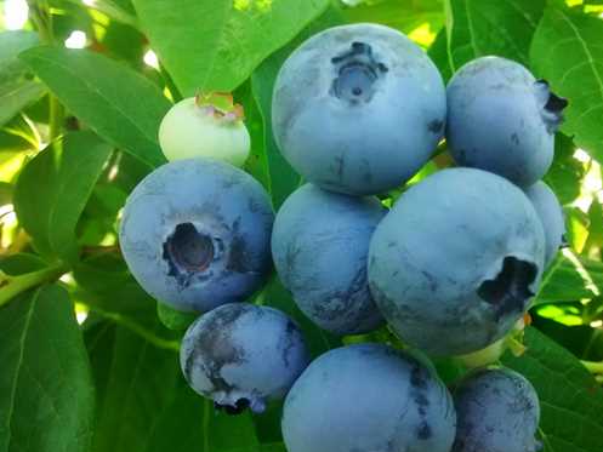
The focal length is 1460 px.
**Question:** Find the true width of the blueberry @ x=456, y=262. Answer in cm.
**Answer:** 1.6 cm

